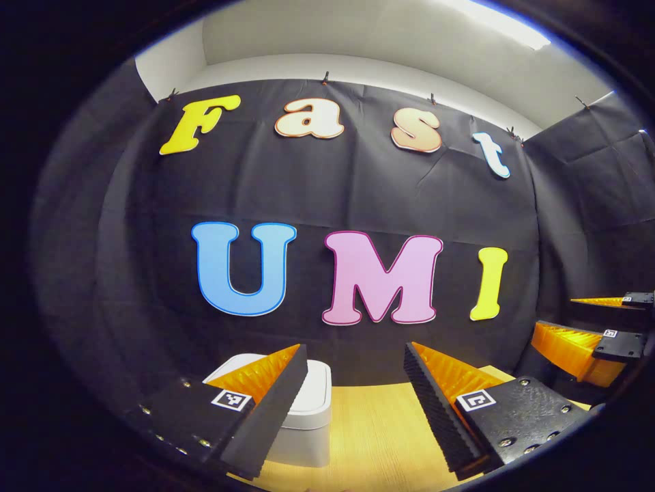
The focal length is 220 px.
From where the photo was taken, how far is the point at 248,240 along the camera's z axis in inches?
23.89

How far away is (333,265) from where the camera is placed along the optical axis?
60.9 cm

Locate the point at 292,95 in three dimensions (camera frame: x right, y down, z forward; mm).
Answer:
(-167, -682, 671)

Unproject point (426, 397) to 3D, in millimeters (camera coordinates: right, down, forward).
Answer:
(48, 89, 78)

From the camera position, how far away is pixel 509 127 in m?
0.667

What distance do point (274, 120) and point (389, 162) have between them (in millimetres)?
446

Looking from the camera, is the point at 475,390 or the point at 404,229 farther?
the point at 404,229

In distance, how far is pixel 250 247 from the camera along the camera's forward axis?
0.605 meters

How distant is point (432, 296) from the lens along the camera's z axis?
23.57 inches

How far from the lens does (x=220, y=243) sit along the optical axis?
23.66 inches

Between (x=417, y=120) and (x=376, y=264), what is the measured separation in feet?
2.098

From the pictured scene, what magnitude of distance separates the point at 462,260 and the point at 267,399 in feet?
2.315

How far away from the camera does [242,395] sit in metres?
0.065

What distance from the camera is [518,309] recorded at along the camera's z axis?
59.0 centimetres

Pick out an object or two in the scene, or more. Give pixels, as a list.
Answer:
- bin [311,417]

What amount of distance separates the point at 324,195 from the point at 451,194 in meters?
0.419
